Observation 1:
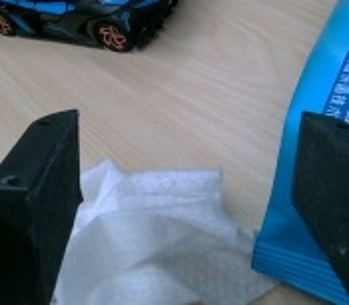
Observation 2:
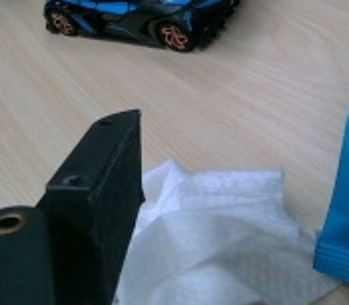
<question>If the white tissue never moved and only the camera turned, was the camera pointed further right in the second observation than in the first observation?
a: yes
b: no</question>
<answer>b</answer>
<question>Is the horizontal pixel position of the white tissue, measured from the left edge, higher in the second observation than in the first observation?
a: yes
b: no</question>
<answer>a</answer>
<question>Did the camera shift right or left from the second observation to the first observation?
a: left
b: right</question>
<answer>b</answer>
